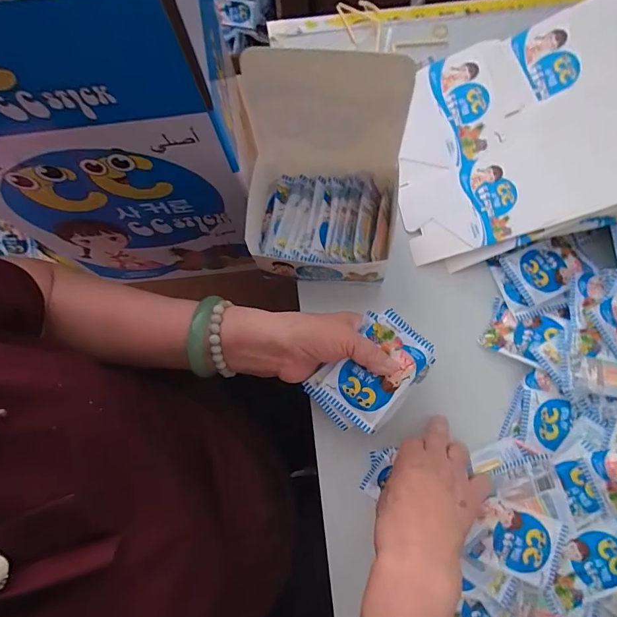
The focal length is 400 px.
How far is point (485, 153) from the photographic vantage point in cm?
47.0

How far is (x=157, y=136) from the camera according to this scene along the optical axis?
1.332 ft

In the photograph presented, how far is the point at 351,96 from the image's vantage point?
0.35 m

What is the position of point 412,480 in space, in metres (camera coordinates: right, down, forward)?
(0.089, 0.148, 0.316)

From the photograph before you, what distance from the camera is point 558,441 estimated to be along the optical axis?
0.38 metres

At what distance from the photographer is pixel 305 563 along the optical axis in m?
0.41

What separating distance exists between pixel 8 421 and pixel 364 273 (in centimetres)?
32.0

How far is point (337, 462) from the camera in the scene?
0.46 meters

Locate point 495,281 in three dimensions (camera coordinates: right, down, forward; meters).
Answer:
(0.218, -0.028, 0.452)

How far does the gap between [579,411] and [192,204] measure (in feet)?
1.65

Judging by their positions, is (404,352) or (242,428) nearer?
(404,352)

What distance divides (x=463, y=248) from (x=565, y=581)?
364 mm

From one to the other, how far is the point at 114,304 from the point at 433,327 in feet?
1.10

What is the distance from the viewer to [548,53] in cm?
47.0

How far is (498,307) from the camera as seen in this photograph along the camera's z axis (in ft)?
1.46

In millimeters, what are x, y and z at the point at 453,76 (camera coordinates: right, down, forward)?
(176, -274, 499)

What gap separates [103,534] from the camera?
0.726ft

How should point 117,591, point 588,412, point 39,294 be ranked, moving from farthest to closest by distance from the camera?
1. point 588,412
2. point 39,294
3. point 117,591

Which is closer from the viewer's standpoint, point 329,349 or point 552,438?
point 329,349

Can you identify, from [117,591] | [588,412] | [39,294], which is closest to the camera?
[117,591]

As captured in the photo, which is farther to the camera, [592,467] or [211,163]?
[211,163]

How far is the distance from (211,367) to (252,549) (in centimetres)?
17.0

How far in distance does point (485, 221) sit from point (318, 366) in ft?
0.85
